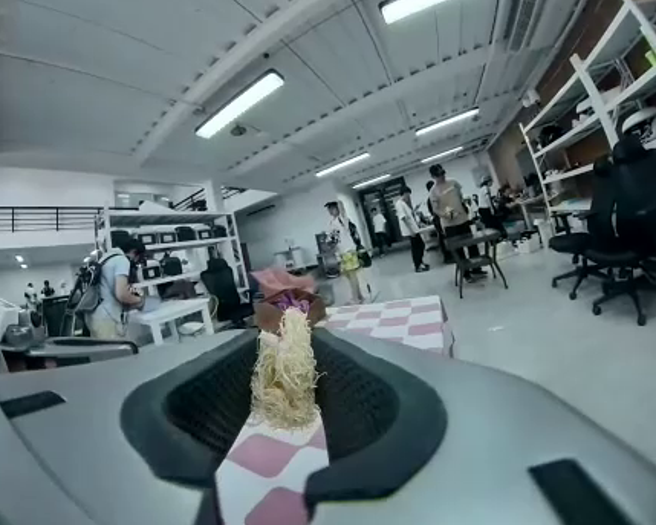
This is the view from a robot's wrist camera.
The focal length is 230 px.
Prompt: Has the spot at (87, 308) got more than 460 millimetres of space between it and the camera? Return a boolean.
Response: True

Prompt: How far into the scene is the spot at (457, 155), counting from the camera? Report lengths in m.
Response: That's 4.844 metres.

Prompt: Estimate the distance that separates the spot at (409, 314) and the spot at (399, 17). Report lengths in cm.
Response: Close to 203.1 centimetres.

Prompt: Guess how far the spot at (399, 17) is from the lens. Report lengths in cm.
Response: Approximately 114.8 centimetres.

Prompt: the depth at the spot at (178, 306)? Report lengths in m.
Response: Around 1.850 metres.

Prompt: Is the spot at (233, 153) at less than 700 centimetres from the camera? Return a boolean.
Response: True

